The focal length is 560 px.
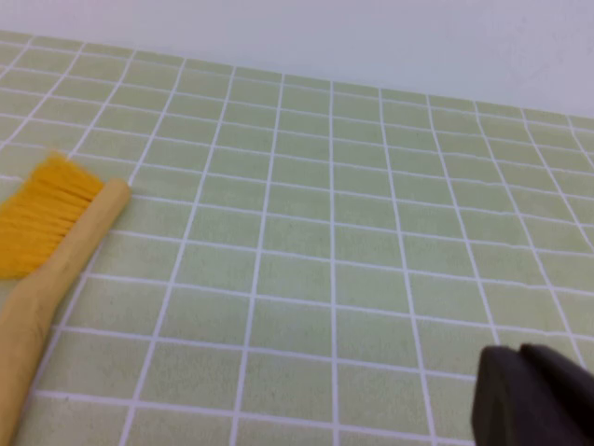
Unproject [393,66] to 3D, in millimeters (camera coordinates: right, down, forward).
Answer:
(91, -148, 537)

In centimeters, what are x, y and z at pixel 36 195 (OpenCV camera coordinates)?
(-16.5, -1.7, 35.7)

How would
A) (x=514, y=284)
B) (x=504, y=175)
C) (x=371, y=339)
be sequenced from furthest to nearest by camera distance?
(x=504, y=175)
(x=514, y=284)
(x=371, y=339)

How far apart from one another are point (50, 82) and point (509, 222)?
0.377 metres

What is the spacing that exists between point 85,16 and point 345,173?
0.294 metres

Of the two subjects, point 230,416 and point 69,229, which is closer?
point 230,416

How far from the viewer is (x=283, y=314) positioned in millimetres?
322

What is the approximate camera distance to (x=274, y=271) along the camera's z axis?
347 millimetres

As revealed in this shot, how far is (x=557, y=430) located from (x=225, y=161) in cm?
36.0

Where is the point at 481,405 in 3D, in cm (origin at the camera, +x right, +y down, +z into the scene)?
(3.7, 3.6, 11.3)

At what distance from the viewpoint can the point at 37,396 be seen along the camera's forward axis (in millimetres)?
258

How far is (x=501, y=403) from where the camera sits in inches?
3.84

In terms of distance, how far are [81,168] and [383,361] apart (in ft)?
0.772

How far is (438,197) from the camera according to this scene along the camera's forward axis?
0.444 metres

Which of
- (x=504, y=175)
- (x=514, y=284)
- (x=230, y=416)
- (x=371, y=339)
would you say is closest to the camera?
(x=230, y=416)

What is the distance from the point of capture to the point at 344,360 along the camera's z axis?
0.308 meters

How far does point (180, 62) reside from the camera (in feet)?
1.709

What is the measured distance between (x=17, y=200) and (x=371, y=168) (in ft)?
0.847

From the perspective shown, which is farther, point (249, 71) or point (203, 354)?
point (249, 71)

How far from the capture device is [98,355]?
0.279 meters

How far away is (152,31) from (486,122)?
1.082 ft

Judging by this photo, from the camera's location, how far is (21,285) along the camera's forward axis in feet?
0.982

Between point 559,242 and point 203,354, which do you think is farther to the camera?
point 559,242
